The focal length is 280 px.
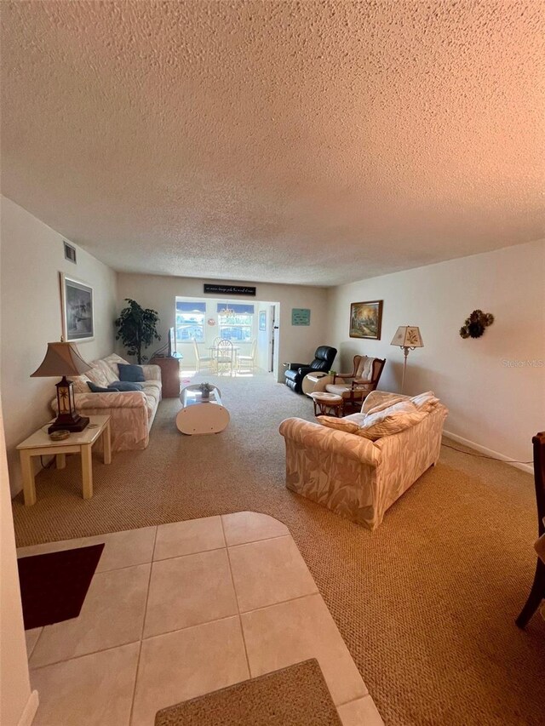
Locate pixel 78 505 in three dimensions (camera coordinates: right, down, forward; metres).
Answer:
(-1.52, 1.12, 2.19)

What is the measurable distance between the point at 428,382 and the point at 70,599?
4.42m

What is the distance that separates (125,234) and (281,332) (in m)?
4.18

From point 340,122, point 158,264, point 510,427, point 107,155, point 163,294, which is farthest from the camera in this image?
point 163,294

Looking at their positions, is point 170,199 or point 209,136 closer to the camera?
point 209,136

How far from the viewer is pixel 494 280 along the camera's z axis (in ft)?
10.7

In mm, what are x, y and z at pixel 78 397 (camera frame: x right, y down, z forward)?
(-2063, 372, 2977)

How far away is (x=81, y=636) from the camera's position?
4.24ft

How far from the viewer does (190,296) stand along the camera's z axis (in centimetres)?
609

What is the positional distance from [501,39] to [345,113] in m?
0.54

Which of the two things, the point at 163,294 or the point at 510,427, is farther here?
the point at 163,294

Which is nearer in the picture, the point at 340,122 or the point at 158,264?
the point at 340,122

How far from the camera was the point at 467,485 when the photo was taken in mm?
2650

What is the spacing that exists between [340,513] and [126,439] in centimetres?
236

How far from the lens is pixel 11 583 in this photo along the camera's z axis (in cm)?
94

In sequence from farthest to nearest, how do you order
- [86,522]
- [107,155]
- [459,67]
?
[86,522] → [107,155] → [459,67]

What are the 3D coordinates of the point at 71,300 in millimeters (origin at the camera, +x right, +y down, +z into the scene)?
(-2416, -759, 3367)

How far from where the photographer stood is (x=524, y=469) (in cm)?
296

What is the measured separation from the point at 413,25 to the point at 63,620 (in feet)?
9.14

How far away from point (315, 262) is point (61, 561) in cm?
416

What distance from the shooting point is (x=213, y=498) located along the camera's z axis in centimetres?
233

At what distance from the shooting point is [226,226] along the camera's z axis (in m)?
2.75

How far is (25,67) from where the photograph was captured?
3.47 ft
